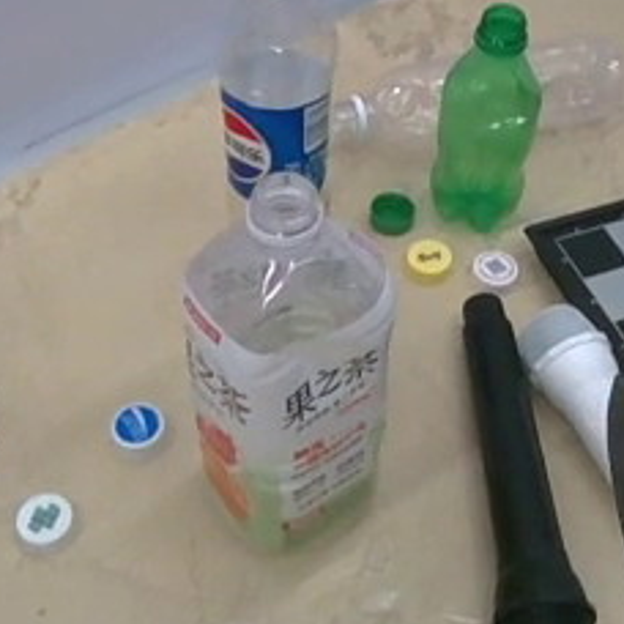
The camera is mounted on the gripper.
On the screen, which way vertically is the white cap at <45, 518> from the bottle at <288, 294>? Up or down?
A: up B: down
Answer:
B
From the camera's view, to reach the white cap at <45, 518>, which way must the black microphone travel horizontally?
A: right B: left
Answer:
B
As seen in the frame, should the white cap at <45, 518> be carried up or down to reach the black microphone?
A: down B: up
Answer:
A
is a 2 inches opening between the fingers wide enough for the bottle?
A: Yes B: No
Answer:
B
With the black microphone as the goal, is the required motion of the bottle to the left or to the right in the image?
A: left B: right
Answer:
B
